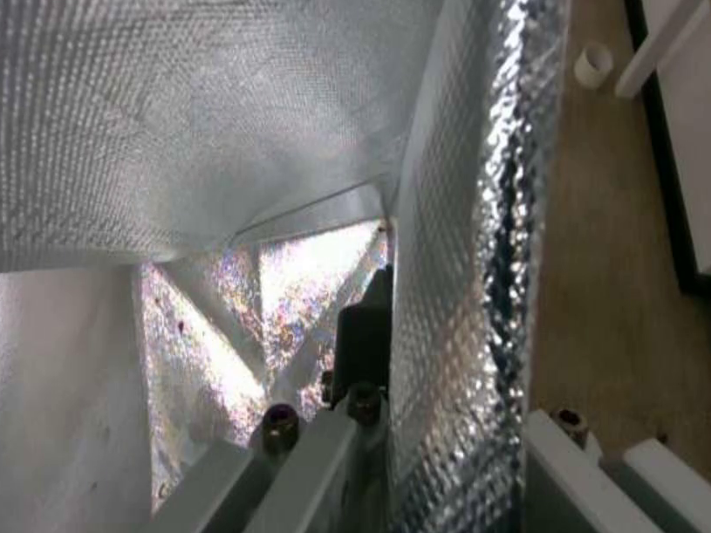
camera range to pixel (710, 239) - 94 centimetres
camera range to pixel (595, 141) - 112 centimetres
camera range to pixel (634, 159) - 111 centimetres
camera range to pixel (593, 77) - 114 centimetres
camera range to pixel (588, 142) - 112 centimetres
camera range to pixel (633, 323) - 97 centimetres
